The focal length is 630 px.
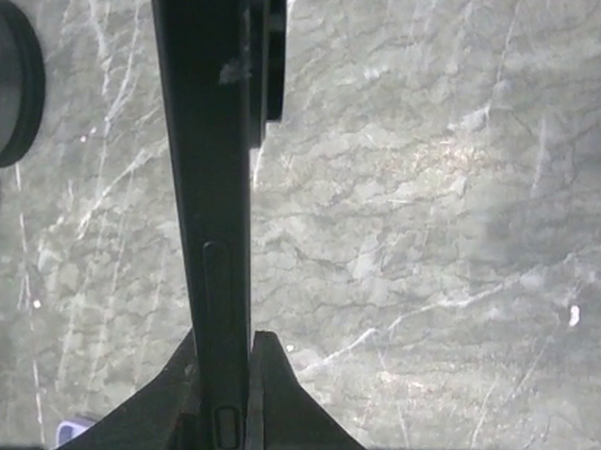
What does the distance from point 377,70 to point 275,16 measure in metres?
0.203

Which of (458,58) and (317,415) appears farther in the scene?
(458,58)

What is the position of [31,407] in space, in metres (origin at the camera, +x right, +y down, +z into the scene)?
(-0.192, 0.130, 0.428)

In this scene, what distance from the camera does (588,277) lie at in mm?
236

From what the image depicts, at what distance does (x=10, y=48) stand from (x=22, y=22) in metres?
0.020

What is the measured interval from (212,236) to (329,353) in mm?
225

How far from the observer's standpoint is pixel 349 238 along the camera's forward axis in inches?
11.22

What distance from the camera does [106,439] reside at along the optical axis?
0.079 meters

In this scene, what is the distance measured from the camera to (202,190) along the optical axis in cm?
7.6

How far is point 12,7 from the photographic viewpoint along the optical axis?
38.7 centimetres

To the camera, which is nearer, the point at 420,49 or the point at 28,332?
the point at 420,49

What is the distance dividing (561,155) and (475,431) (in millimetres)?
116

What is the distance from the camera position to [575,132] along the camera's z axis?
9.23 inches

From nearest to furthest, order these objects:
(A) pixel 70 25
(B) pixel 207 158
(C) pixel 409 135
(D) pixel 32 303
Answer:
(B) pixel 207 158 < (C) pixel 409 135 < (A) pixel 70 25 < (D) pixel 32 303

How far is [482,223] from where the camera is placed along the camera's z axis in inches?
10.00

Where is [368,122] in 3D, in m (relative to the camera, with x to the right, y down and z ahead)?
(0.029, -0.044, 0.276)

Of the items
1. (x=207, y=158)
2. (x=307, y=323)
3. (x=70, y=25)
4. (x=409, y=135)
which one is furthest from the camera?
(x=70, y=25)

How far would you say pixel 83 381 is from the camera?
1.289 ft

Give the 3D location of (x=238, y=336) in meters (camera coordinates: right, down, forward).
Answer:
(-0.009, 0.017, 0.093)

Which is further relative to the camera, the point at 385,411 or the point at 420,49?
the point at 385,411

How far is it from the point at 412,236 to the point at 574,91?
8.1cm

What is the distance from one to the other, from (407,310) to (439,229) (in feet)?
0.125

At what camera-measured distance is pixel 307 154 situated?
0.960 ft
